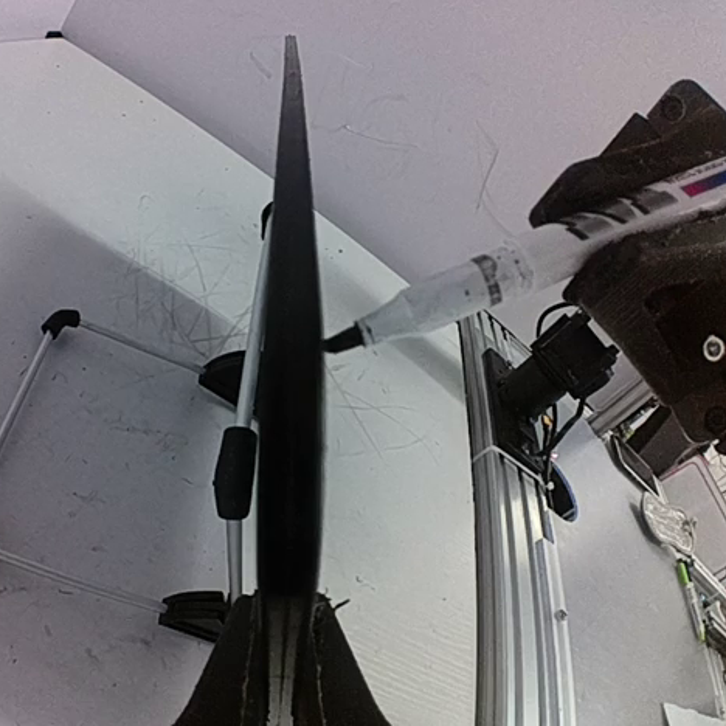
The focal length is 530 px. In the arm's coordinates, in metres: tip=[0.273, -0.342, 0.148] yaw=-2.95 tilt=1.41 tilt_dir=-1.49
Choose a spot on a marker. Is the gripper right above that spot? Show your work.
Marker: pixel (545, 256)
Where the gripper would land: (91, 717)
Gap right in the picture ≈ 0.005 m
Gap up in the picture ≈ 0.032 m
Picture right, in the arm's axes = (cos(yaw), sin(yaw)) = (cos(-2.95), sin(-2.95)) = (-0.982, -0.190)
Picture up, in the arm's axes = (-sin(yaw), cos(yaw)) = (0.190, -0.982)
Move = gap right × picture right + gap up × picture up = 0.005 × (-0.982, -0.190) + 0.032 × (0.190, -0.982) = (0.001, -0.032) m
New position = tip + move = (0.273, -0.342) + (0.001, -0.032) = (0.274, -0.374) m
Distance to move = √(0.001² + (-0.032)²) = 0.032 m
Lined up (within 0.02 m)? 0.032 ≥ 0.02, so no
